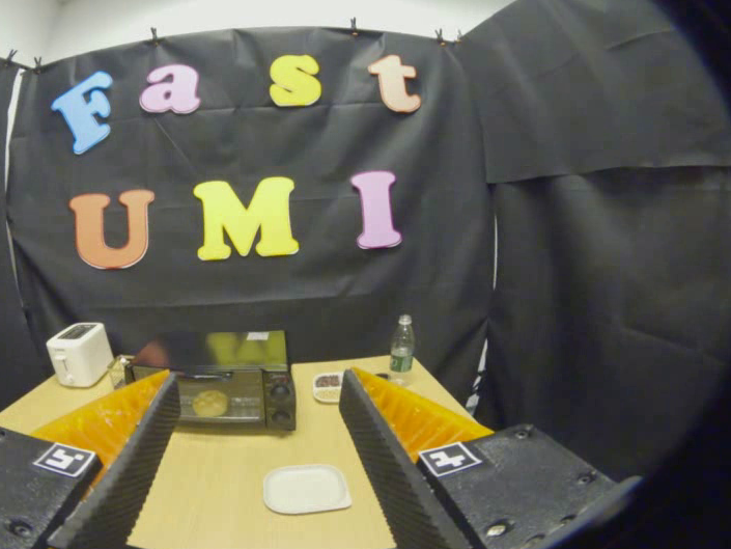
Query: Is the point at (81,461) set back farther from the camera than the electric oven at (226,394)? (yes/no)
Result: No
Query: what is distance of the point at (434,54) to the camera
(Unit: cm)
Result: 116.1 cm
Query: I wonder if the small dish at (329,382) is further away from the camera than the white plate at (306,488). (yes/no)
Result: Yes
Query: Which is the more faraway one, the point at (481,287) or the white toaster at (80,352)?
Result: The point at (481,287)
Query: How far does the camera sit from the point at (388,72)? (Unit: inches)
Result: 44.2 in
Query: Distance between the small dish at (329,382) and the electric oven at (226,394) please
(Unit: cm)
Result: 32.3 cm
